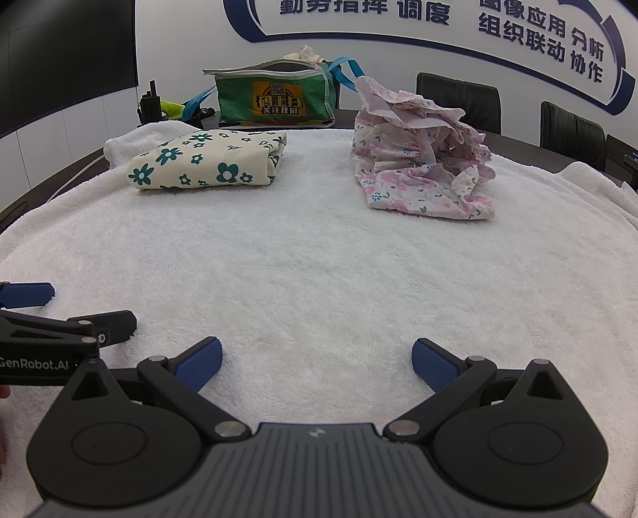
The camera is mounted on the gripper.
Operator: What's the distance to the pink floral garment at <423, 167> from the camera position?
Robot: 29.9 centimeters.
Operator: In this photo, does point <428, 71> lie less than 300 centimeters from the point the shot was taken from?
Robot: Yes.
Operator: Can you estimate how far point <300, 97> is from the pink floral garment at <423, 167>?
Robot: 39.8 centimeters.
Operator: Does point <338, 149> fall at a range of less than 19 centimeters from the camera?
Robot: No.
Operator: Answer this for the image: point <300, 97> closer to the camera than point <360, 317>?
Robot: No.
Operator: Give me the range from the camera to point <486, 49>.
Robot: 164.4 centimeters.
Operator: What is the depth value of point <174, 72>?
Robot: 217.6 centimeters.
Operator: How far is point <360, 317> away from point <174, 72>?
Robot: 316.8 centimeters.
